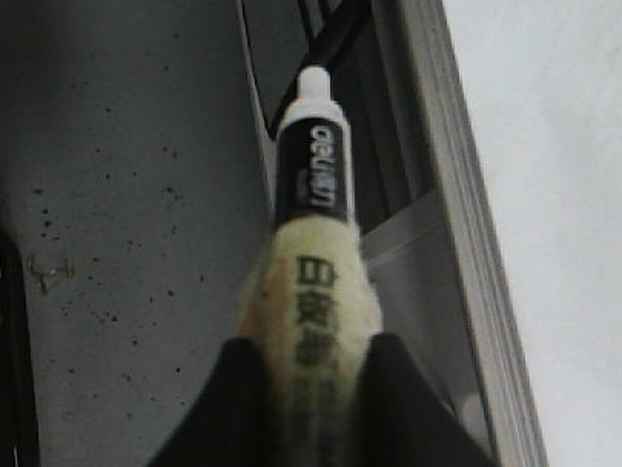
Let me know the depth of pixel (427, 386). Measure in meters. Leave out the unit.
0.099
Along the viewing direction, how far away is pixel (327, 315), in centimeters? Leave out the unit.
11.3
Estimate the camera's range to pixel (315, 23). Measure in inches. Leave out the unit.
21.7
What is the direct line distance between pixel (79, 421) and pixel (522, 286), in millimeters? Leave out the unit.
858
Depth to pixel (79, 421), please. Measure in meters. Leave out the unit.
1.025
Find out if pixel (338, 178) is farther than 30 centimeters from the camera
No
